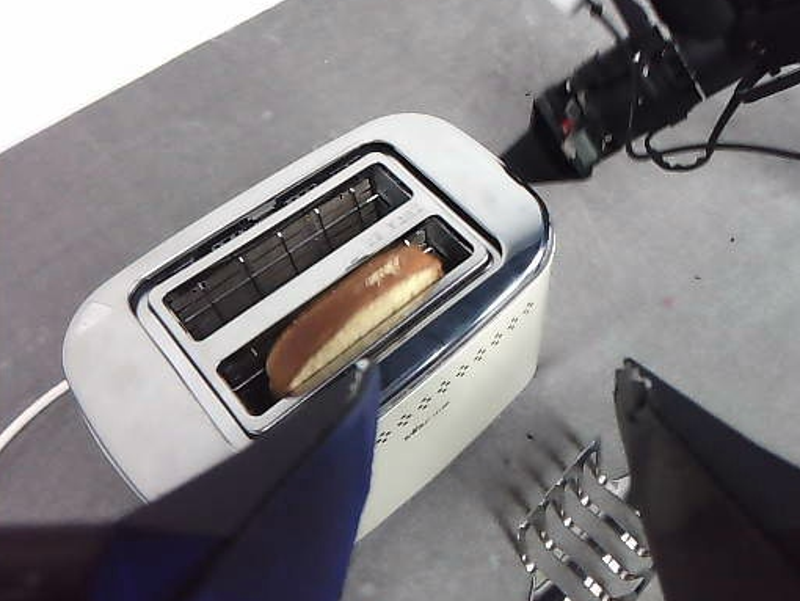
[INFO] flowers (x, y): Flowers not found.
